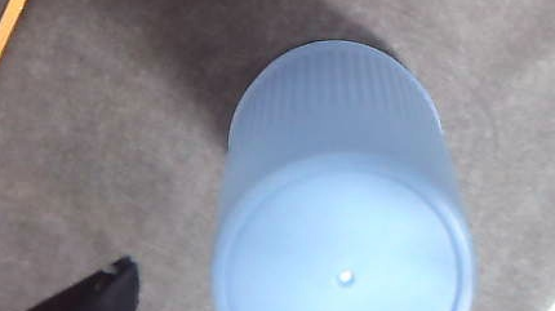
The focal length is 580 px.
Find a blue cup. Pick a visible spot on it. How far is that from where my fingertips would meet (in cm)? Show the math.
Where the fingertips would meet: pixel (362, 271), depth ~ 12.3 cm
Blue cup: pixel (343, 260), depth ~ 12.3 cm
Ahead = object depth - fingertip depth = 12.3 - 12.3 = 0.0 cm
Right of the fingertips ~ -0.4 cm
Down from the fingertips ~ -0.2 cm
Total distance = sqrt(ahead**2 + right**2 + down**2) = sqrt(0.0**2 + (-0.4)**2 + (-0.2)**2) = 0.4 cm
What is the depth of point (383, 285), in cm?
12.5
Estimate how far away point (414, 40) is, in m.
0.242
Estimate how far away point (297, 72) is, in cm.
19.8
